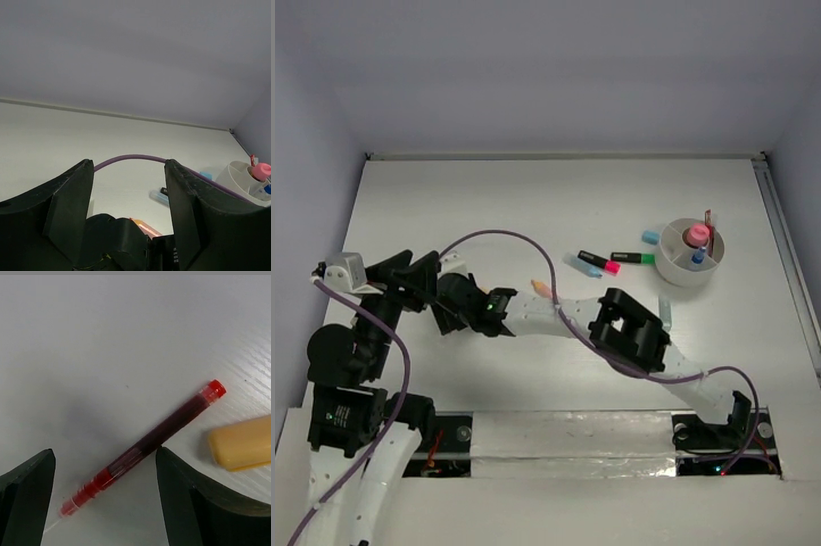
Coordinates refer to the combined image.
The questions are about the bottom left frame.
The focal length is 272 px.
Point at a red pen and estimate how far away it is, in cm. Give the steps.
Position in the image: (144, 448)
Edge pixels: (61, 512), (222, 384)
Span in pixels = √((222 − 61)² + (512 − 384)²) = 206 px
Physical span ≈ 11.5 cm
Distance from the camera = focal length × physical span ÷ span in pixels = 272 × 11.5 ÷ 206 = 15.2 cm
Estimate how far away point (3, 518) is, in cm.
7.9
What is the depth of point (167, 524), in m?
0.12
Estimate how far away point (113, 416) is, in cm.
15.2
